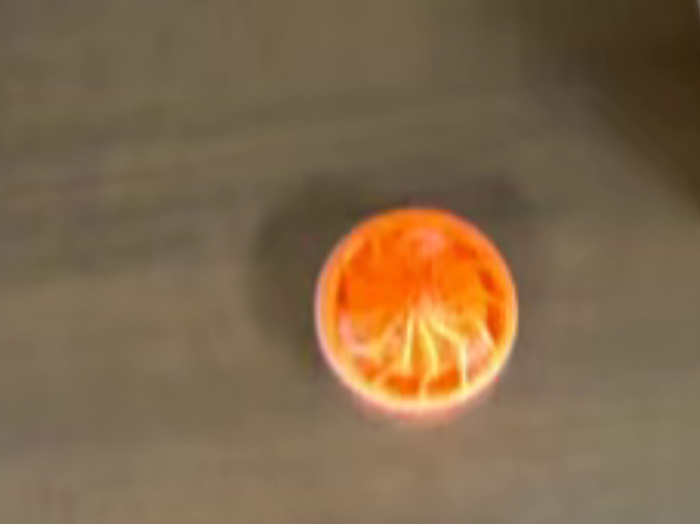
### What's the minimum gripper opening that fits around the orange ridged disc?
0.05 meters

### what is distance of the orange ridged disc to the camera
0.25 meters

